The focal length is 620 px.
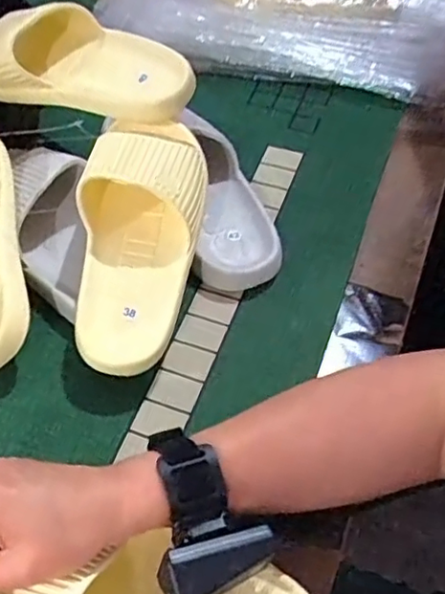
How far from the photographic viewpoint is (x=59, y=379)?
19.68 inches

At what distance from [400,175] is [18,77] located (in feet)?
1.332

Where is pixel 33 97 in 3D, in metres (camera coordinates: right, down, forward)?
(-0.179, -0.190, 0.585)

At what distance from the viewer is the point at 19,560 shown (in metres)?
0.334

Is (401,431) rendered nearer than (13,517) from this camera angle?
No

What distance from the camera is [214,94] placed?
75.5 cm

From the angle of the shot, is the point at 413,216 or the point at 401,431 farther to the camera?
the point at 413,216

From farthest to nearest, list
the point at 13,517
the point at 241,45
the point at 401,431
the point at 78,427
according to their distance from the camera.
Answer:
the point at 241,45 > the point at 78,427 > the point at 401,431 > the point at 13,517

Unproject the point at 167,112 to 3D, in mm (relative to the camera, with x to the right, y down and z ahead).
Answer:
(-50, -167, 570)

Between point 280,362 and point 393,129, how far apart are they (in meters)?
0.341

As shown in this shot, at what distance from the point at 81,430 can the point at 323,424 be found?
194mm

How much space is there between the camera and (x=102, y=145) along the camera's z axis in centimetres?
53.9

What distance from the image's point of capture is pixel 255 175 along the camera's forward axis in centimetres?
66.8

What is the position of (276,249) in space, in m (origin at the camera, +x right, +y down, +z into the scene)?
(0.048, -0.043, 0.580)

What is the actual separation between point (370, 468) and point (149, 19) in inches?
24.77

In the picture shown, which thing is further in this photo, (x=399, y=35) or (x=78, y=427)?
(x=399, y=35)

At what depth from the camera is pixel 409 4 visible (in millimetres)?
789

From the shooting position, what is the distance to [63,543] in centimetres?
33.8

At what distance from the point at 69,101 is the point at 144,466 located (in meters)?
0.364

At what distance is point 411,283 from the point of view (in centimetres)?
60.0

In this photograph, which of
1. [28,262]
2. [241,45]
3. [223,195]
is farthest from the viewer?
[241,45]

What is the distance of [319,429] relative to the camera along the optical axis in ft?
1.272

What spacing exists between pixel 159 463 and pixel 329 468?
106 millimetres
